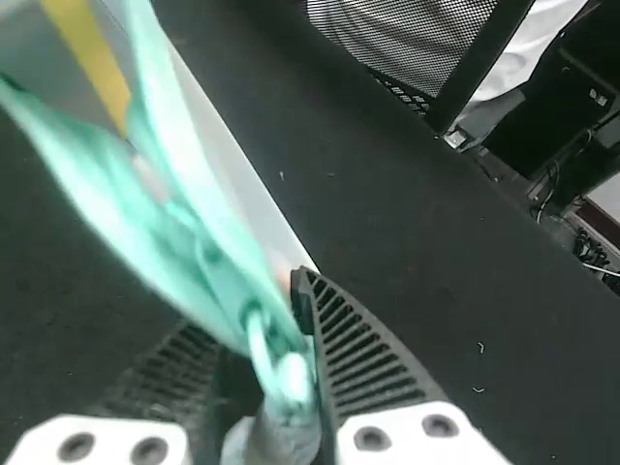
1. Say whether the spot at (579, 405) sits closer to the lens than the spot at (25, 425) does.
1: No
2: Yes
1
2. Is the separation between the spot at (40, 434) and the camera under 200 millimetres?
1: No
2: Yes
2
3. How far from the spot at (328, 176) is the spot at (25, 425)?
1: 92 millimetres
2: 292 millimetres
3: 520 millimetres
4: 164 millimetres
2
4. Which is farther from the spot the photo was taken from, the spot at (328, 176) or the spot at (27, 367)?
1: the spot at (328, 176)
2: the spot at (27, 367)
1
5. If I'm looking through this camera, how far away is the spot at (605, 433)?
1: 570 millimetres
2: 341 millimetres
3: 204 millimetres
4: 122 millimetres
2
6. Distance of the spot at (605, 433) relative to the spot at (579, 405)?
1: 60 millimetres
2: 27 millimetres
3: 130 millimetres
2
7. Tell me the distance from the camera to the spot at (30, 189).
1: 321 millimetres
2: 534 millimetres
1
